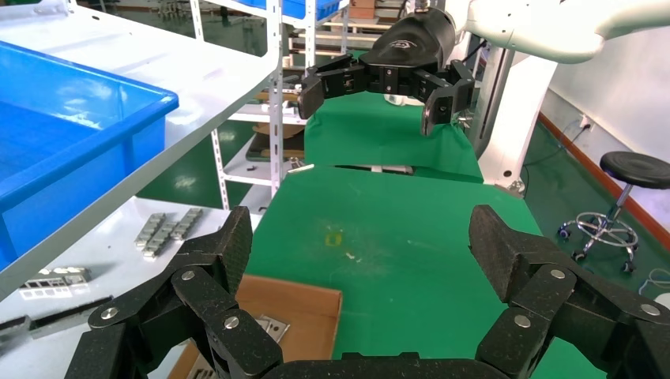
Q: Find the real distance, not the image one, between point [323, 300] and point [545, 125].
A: My estimate is 376.0 centimetres.
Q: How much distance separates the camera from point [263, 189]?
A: Looks like 205.7 centimetres.
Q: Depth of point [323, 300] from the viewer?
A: Point [323, 300] sits about 52.0 centimetres away.
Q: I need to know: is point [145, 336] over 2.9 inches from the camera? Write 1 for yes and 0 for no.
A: 1
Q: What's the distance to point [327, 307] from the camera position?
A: Depth: 52.4 centimetres.
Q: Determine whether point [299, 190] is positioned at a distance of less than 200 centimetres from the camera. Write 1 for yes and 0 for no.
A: 1
